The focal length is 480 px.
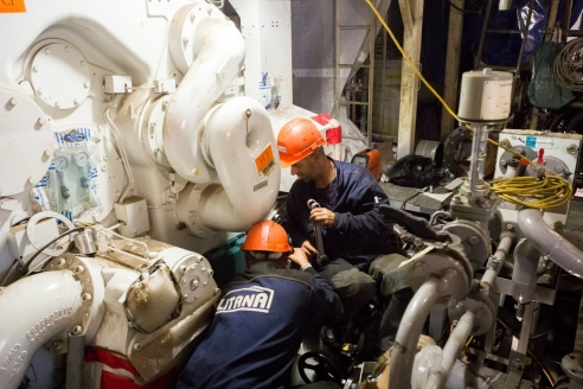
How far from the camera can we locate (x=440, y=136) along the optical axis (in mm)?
6764

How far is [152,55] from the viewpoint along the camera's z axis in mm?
2839

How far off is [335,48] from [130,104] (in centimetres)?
387

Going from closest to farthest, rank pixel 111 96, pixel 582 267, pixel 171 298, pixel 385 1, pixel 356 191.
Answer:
pixel 582 267 < pixel 171 298 < pixel 111 96 < pixel 356 191 < pixel 385 1

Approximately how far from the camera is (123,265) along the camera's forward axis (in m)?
2.41

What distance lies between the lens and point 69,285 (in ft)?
7.12

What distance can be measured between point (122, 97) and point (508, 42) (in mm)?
5017

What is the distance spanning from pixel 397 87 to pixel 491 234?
15.7 feet

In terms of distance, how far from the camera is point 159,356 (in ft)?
7.41

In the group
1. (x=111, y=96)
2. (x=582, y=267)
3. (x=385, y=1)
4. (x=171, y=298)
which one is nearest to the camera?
(x=582, y=267)

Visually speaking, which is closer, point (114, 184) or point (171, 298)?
point (171, 298)

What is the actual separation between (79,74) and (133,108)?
1.11 ft

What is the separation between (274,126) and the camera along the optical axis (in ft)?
11.4

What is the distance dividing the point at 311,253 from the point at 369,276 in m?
0.42

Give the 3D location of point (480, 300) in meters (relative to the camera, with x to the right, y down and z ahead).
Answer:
(0.72, 0.40, 1.83)

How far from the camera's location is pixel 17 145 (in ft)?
7.24

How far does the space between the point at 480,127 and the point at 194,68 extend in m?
1.57

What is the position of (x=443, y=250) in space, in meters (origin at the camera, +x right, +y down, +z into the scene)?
(0.50, 0.18, 1.57)

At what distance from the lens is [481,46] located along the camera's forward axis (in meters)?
5.86

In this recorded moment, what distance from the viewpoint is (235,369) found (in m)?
2.16

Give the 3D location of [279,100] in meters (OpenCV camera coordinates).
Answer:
(-0.12, -0.88, 4.51)

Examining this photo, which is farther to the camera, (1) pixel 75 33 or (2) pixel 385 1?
(2) pixel 385 1

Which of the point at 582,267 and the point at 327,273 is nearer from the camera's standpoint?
the point at 582,267
